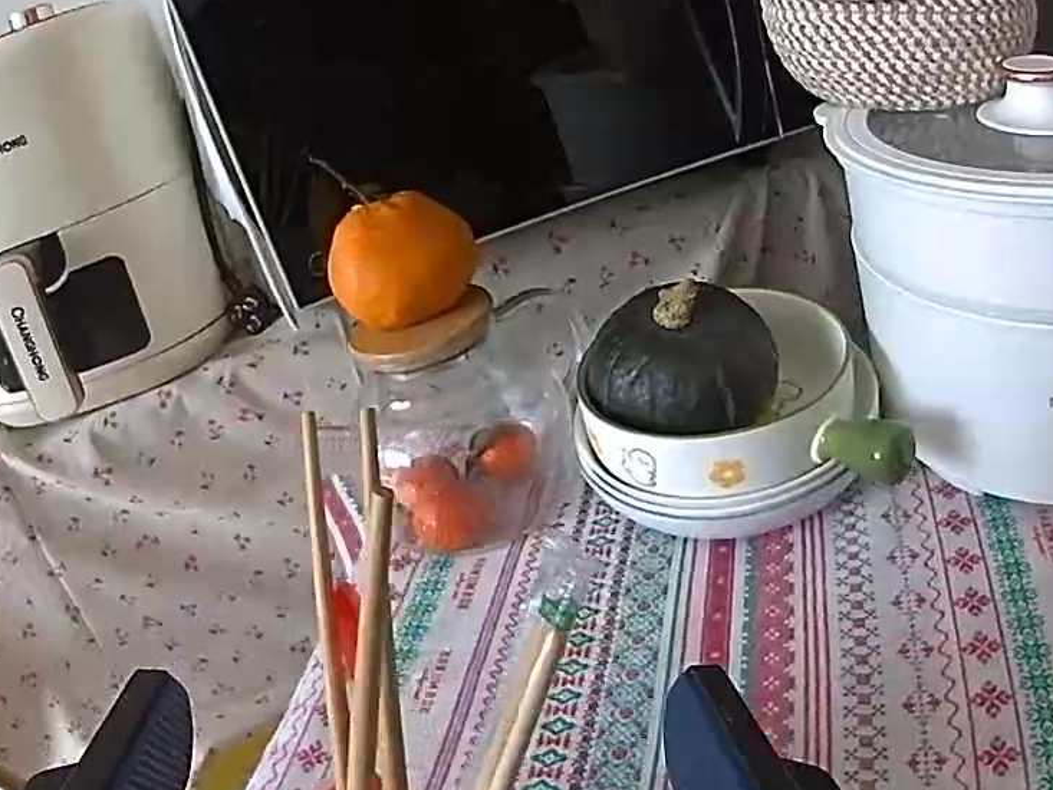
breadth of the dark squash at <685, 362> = 10.0 centimeters
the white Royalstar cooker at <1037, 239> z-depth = 29.0 centimeters
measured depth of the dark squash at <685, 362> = 41.5 centimeters
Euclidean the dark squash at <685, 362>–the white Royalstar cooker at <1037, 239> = 18.0 centimeters
